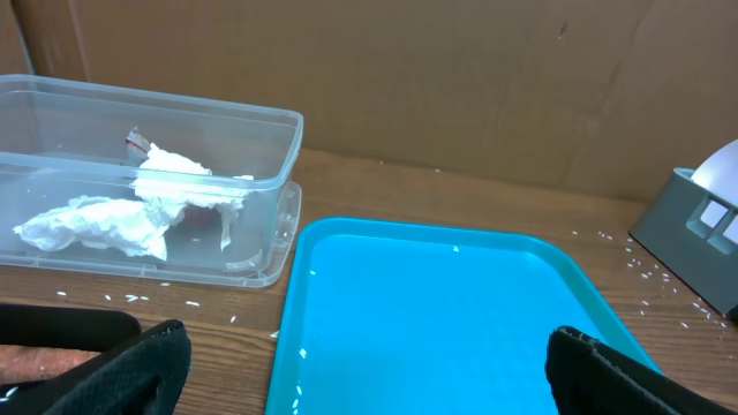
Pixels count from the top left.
Please determine how far apart pixel (571,255) and pixel (456,257) are. Report lengths in centimeters. Leave out the unit.
16.4

Check whether pixel (644,294) lies at a greater depth than pixel (149,181). Return a boolean.
true

Measure how far pixel (149,181) and pixel (584,102) are from each other. Report lengths in centimeters. Leave out the unit.
58.0

In terms of distance to the camera, which is greater: pixel (571,255) or pixel (584,102)?
pixel (584,102)

